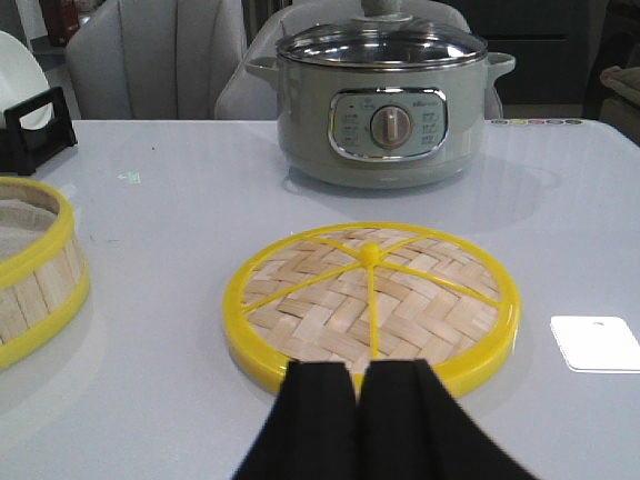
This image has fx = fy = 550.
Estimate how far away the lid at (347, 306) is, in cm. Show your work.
True span ≈ 21.3 cm
Opposite edges: (223, 304), (518, 311)
Span in the image = √((518 − 223)² + (311 − 304)²) = 295 px
Distance from the camera = focal length × true span / span in the image = 550 × 21.3 / 295 = 39.7 cm
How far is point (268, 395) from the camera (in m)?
0.347
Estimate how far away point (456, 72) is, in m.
0.554
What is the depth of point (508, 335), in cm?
37.0
